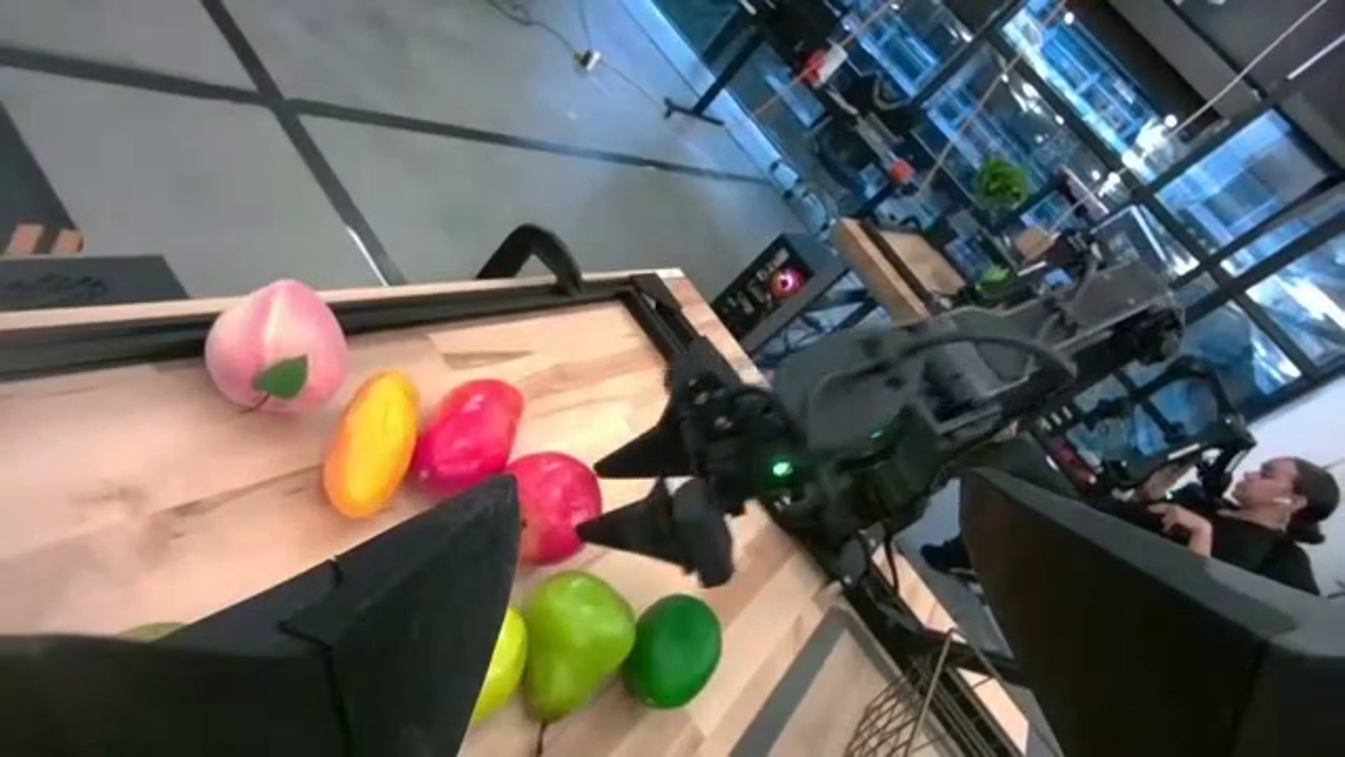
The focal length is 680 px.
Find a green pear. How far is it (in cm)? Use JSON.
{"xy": [576, 610], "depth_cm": 43.2}
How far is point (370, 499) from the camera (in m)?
0.41
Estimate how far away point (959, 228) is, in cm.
331.5
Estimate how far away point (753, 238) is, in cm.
426.2
